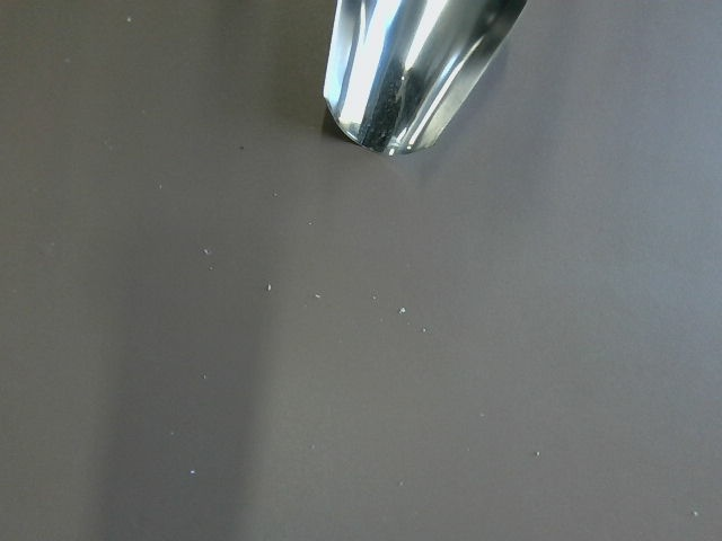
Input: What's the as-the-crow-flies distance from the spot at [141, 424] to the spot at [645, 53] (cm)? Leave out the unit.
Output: 37.4
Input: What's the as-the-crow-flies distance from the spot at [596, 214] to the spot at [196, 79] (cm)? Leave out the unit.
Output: 25.0
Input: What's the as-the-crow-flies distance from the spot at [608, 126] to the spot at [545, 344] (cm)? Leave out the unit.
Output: 13.6
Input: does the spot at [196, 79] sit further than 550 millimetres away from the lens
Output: no
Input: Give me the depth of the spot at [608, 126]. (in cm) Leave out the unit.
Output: 31.2
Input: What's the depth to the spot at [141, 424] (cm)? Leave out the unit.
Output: 31.2
